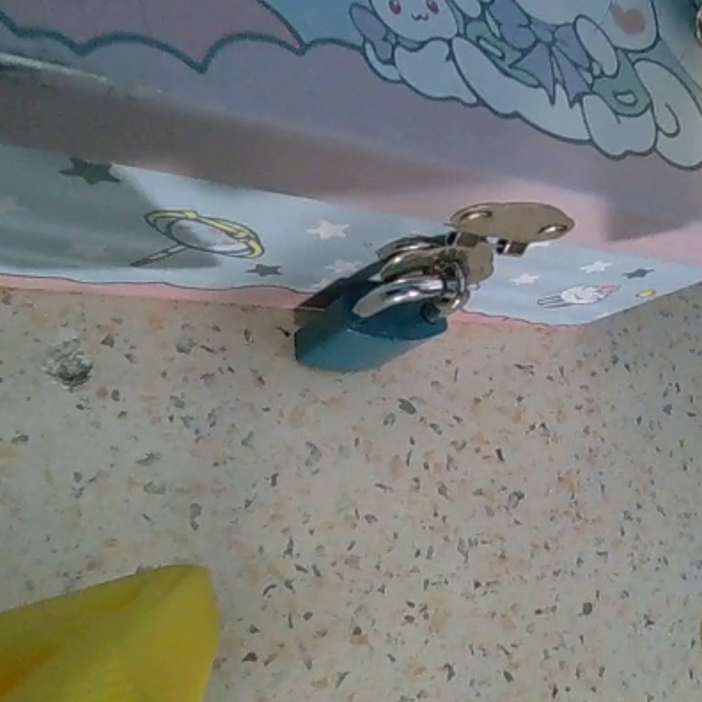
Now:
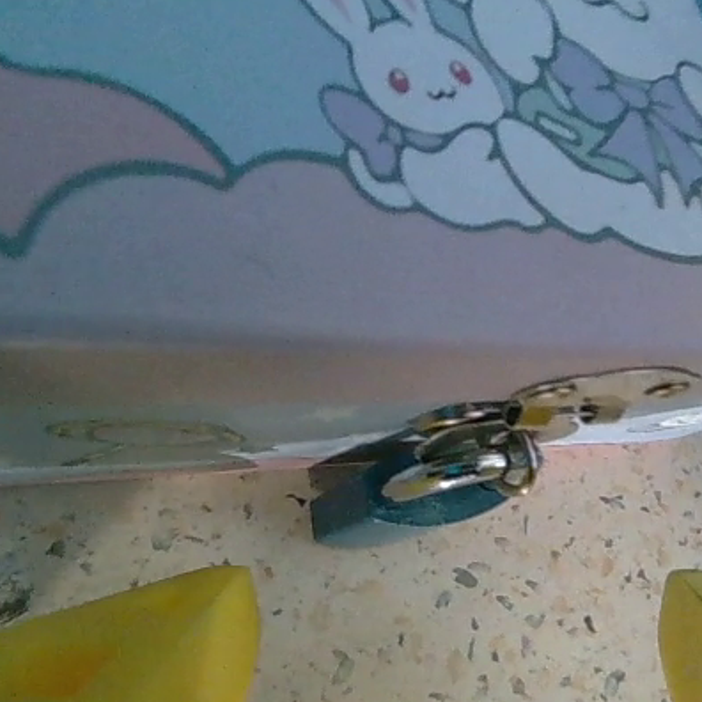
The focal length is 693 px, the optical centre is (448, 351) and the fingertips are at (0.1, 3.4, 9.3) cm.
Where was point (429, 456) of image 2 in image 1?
[389, 277]
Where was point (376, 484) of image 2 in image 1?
[348, 306]
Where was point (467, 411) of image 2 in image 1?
[418, 242]
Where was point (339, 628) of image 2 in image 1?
[311, 427]
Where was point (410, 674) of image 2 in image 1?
[362, 467]
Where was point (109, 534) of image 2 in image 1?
[145, 336]
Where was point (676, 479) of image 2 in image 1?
[577, 359]
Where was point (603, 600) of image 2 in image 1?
[511, 439]
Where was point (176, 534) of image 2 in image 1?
[194, 343]
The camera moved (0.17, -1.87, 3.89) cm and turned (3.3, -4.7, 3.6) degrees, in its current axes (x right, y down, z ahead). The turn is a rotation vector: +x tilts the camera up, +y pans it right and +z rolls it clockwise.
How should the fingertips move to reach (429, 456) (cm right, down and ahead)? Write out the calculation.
In image 1: (389, 277)
Lens distortion: small
Corrected for the turn = (389, 277) rotated by (-3.3, 4.7, -3.6) degrees = (443, 319)
Parallax in y = 319 - 456 = -137 px
Pixels from centre = 319 - 351 = -32 px
Depth = (focal length * move down - pixels from centre * move ahead) / parallax = (693 * (-1.87) - (-32) * 3.89) / (-137) = (-1295.91 - (-124.48)) / (-137) = -1171.43 / (-137) = 8.6 cm
Right of the camera = (x - centre x) * depth / focal length = (429 - 448) * 8.6 / 693 = -0.2 cm
Down from the camera = (y - centre y) * depth / focal length = (456 - 351) * 8.6 / 693 = 1.3 cm
Offset = (right, down, depth) - fingertips = (-0.2, 1.3, 8.6) - (0.1, 3.4, 9.3) = (-0.3, -2.1, -0.7) cm
Between the fingers? no
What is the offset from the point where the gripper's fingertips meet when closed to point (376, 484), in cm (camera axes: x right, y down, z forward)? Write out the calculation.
In image 1: (348, 306)
Lens distortion: small
Corrected for the turn = (348, 306) rotated by (-3.3, 4.7, -3.6) degrees = (404, 351)
Parallax in y = 351 - 484 = -133 px
Pixels from centre = 351 - 351 = 0 px
Depth = (focal length * move down - pixels from centre * move ahead) / parallax = (693 * (-1.87) - 0 * 3.89) / (-133) = (-1295.91 - 0) / (-133) = -1295.91 / (-133) = 9.7 cm
Right of the camera = (x - centre x) * depth / focal length = (376 - 448) * 9.7 / 693 = -1.0 cm
Down from the camera = (y - centre y) * depth / focal length = (484 - 351) * 9.7 / 693 = 1.9 cm
Offset = (right, down, depth) - fingertips = (-1.0, 1.9, 9.7) - (0.1, 3.4, 9.3) = (-1.1, -1.5, 0.4) cm
Between the fingers? maybe
